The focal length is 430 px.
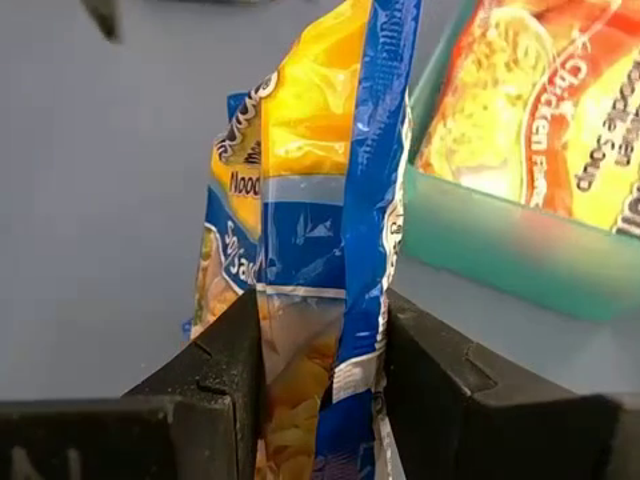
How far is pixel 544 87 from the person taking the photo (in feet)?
0.674

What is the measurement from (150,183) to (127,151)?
1.29 inches

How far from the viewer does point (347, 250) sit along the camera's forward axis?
7.4 cm

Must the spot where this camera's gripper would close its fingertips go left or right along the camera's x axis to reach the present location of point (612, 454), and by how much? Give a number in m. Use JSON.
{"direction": "right", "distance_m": 0.023}

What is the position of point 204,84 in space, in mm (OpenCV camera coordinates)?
(-81, -108, 296)

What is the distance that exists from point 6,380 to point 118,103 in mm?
187

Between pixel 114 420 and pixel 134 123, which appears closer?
pixel 114 420

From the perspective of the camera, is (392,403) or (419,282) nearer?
(392,403)

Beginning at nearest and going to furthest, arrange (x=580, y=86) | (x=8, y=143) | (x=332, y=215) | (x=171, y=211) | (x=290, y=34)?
(x=332, y=215) → (x=580, y=86) → (x=171, y=211) → (x=8, y=143) → (x=290, y=34)

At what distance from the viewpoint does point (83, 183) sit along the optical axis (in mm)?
246

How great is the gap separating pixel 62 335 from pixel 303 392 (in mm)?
168

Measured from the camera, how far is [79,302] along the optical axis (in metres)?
0.206

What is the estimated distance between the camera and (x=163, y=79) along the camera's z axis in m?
0.299

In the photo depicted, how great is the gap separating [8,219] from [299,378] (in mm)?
233

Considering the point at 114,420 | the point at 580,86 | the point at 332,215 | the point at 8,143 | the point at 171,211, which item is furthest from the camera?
the point at 8,143

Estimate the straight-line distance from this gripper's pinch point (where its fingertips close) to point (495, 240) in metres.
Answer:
0.119

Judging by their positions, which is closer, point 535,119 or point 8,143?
point 535,119

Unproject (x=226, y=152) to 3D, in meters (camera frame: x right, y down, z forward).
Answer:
(-0.024, -0.022, 0.108)

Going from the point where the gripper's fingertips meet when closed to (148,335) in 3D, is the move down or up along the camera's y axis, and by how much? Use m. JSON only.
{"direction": "down", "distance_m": 0.027}

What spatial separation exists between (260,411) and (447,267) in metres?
0.155

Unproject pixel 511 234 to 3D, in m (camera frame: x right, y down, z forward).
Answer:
(0.082, -0.003, 0.194)

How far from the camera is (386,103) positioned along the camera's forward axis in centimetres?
7.4

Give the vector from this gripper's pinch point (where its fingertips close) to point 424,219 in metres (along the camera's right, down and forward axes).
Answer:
(0.046, -0.027, 0.095)

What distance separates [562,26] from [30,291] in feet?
0.949

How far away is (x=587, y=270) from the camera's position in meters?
0.191

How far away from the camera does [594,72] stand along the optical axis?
201 mm

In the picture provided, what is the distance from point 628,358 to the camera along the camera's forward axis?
0.199 m
